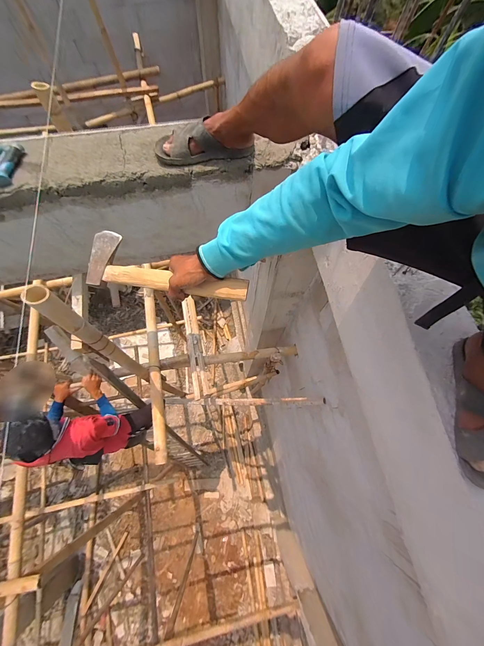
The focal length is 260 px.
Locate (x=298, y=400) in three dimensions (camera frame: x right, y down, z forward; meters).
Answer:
(0.317, 0.436, 1.442)

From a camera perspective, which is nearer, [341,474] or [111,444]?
[341,474]

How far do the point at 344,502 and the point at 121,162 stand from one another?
1813 millimetres

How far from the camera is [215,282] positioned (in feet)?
1.589

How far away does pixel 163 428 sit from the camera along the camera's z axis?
1474 mm

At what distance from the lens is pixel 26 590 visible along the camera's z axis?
3.836 ft

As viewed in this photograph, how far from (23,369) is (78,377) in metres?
0.271

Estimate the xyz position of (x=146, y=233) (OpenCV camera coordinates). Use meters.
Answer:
(-0.327, -0.305, 0.878)

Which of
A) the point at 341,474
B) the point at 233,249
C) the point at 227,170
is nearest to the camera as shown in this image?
the point at 233,249

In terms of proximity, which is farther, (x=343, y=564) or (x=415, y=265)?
(x=343, y=564)

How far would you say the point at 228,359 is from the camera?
1.744 meters

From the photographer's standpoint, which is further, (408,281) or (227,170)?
(227,170)

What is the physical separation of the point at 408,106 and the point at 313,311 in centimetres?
111.9

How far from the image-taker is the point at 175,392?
100.55 inches

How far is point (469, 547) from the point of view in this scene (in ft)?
1.530

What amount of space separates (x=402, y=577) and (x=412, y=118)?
1.380 meters

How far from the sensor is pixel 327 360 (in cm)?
124.0

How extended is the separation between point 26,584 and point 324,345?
69.47 inches

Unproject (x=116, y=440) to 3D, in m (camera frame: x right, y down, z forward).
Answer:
(-0.826, 0.773, 1.694)

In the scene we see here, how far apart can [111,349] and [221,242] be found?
0.841 metres

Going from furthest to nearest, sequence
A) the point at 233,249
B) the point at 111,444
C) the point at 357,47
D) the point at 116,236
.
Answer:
the point at 111,444
the point at 116,236
the point at 233,249
the point at 357,47

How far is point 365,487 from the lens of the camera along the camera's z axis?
1.175 metres

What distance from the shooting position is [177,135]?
26.61 inches
